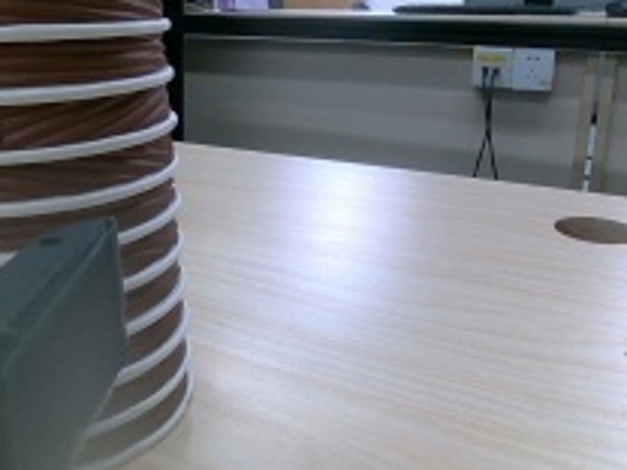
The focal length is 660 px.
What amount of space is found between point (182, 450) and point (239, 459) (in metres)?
0.019

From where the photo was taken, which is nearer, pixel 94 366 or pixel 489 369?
pixel 94 366

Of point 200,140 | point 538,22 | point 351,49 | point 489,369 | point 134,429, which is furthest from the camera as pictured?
point 200,140

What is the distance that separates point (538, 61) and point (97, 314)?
139.9 cm

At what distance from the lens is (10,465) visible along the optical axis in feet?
0.222

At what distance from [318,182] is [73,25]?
0.347m

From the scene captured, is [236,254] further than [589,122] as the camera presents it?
No

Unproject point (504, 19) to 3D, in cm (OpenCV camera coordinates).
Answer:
(39.1, -44.0, 131.3)

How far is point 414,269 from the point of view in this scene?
1.125 ft

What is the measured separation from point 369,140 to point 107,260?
5.038ft

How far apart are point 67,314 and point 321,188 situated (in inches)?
16.14

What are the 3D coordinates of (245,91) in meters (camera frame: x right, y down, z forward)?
(-0.179, -0.381, 1.727)

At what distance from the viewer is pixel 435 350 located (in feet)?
0.873

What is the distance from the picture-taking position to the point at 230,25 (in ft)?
5.362

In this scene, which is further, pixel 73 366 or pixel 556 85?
pixel 556 85

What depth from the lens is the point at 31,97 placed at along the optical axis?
0.157 metres

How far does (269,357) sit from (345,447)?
0.061 m

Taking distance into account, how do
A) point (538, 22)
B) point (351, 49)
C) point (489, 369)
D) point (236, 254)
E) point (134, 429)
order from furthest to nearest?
point (351, 49)
point (538, 22)
point (236, 254)
point (489, 369)
point (134, 429)

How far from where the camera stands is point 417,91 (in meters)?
1.509

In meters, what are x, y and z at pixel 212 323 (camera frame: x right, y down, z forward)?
(-0.044, 0.039, 0.290)

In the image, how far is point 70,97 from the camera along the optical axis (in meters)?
0.162

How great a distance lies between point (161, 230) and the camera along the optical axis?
0.651 feet

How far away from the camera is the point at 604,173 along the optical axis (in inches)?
54.21
